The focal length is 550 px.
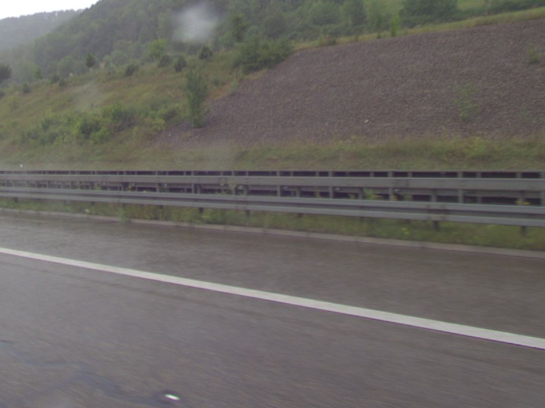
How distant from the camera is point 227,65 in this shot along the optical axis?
6202 centimetres

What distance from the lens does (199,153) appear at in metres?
41.7

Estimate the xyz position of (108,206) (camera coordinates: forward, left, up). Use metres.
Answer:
(14.96, 4.63, -0.11)

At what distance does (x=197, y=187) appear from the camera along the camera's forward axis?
15.0 m

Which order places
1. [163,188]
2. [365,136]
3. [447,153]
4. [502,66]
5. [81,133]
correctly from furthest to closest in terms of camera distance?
[81,133] > [502,66] > [365,136] > [447,153] > [163,188]

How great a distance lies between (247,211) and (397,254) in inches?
136

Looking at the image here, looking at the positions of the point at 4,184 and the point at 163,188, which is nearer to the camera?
the point at 163,188

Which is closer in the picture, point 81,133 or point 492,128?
point 492,128

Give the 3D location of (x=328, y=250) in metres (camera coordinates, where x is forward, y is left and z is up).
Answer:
(11.17, -1.04, -0.86)

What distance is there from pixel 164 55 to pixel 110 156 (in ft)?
96.9

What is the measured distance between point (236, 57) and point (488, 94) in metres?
28.1

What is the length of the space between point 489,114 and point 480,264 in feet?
93.8

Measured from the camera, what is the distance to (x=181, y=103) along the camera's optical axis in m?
55.2

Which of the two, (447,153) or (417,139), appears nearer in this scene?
(447,153)

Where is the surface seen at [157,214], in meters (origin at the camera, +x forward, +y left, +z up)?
(13.64, 2.91, -0.28)

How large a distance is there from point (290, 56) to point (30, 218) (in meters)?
47.2

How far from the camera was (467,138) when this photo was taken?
1326 inches

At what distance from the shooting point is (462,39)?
49.0 m

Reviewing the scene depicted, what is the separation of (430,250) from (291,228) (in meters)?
2.72

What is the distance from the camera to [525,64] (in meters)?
40.9

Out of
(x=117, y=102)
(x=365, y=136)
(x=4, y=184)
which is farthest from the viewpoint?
(x=117, y=102)

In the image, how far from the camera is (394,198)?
1117 cm

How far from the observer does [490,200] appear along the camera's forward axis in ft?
38.0
